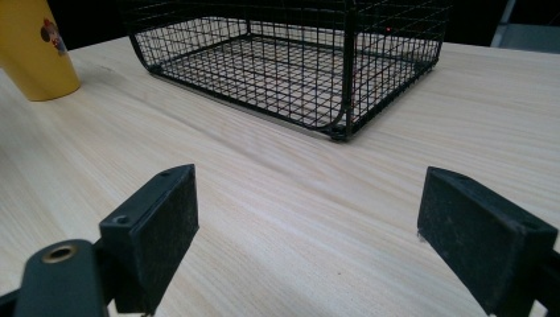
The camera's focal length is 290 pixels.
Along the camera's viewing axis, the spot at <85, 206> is 19 cm out.
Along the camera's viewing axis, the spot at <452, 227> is 8 cm out.
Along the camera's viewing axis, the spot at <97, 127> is 28 cm out.
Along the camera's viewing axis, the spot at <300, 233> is 16 cm out.
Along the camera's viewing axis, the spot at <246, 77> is 35 cm out.
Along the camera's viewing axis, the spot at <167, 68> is 41 cm out.
